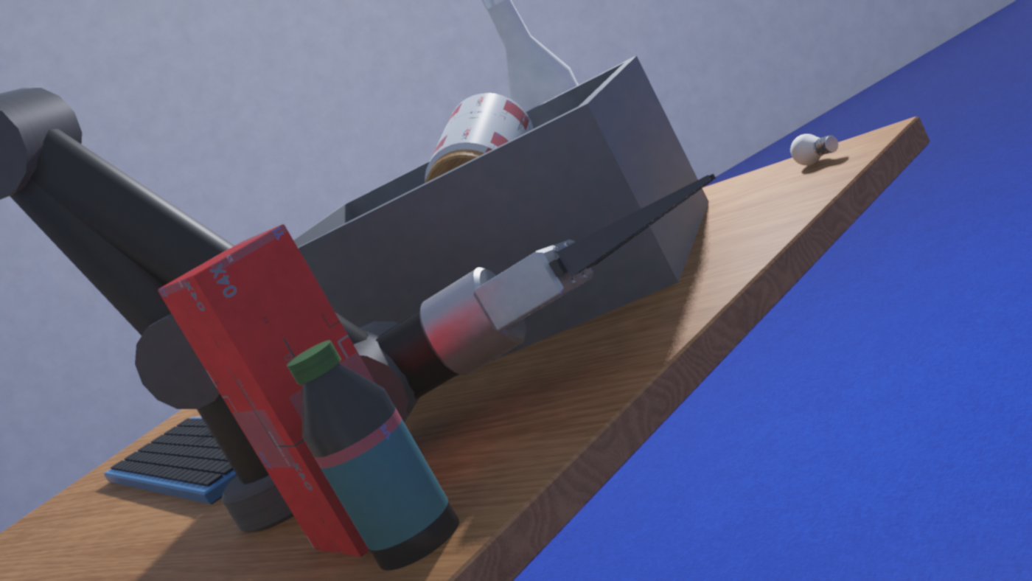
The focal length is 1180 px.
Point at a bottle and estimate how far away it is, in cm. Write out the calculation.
Position in the image: (371, 460)
Edge pixels: (307, 350), (426, 555)
Size in the image = sqrt((426 - 307)^2 + (555 - 350)^2) = 237 px
Physical size: about 14.3 cm
Distance = focal length * physical size / size in the image = 1180 * 14.3 / 237 = 71.2 cm
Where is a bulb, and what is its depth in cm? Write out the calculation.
Position in the image: (812, 148)
Edge pixels: (791, 150), (836, 150)
Size in the image = 836 - 791 = 45 px
Physical size: about 4.4 cm
Distance = focal length * physical size / size in the image = 1180 * 4.4 / 45 = 115.4 cm
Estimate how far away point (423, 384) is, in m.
0.91
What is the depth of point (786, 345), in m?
2.71
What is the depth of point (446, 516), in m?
0.72
